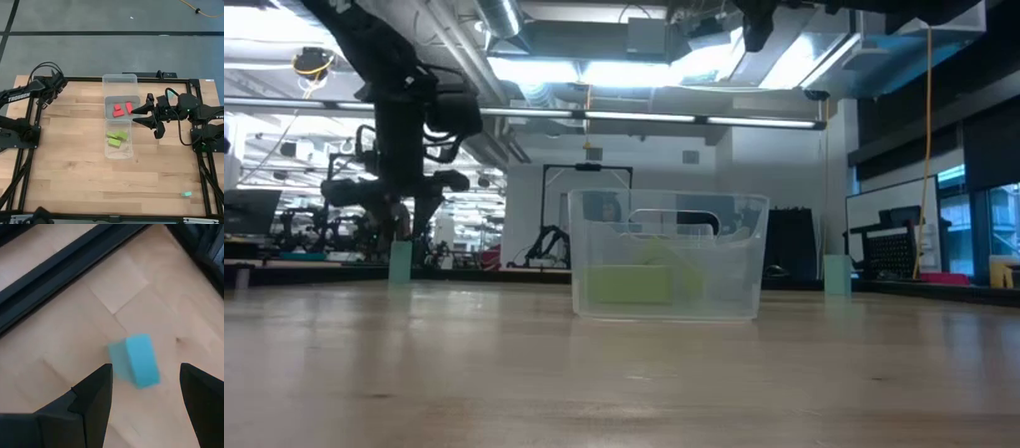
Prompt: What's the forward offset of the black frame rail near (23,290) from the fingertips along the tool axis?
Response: Around 39 mm

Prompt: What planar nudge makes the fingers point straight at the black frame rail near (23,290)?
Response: Left by 78 mm, up by 40 mm

